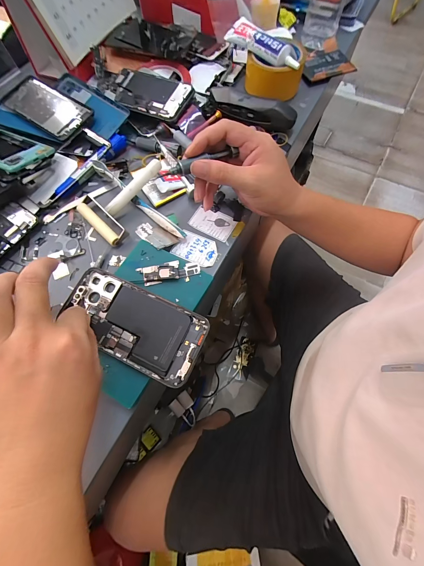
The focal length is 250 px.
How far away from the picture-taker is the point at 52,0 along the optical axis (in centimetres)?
39.1

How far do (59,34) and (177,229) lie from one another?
1.288ft

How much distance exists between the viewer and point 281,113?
1.242 ft

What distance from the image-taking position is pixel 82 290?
28.9cm

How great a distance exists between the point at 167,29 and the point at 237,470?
0.790 m

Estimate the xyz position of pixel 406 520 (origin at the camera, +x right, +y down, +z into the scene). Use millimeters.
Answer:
(127, 155, 166)

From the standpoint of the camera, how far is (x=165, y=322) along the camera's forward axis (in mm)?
274

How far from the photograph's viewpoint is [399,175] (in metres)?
1.276

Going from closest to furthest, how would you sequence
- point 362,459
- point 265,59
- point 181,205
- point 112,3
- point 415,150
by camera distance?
point 362,459 < point 181,205 < point 265,59 < point 112,3 < point 415,150

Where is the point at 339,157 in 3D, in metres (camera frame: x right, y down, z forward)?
(0.666, -0.657, 1.330)

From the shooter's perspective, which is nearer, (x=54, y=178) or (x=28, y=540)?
(x=28, y=540)

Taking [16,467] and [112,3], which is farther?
[112,3]

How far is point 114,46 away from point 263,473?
786 mm

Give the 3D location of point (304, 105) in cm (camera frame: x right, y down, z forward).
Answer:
(15.8, -30.1, 43.2)

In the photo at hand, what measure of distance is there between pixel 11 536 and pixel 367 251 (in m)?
0.463

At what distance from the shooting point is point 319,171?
1300 millimetres

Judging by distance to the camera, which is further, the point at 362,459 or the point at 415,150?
the point at 415,150

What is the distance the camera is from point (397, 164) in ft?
4.287

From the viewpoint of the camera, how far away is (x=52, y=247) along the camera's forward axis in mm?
340

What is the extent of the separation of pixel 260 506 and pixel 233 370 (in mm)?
568

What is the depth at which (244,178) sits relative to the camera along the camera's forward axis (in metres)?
0.278

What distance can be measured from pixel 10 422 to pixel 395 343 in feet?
1.008

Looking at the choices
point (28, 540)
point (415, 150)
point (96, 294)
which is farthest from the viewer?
point (415, 150)
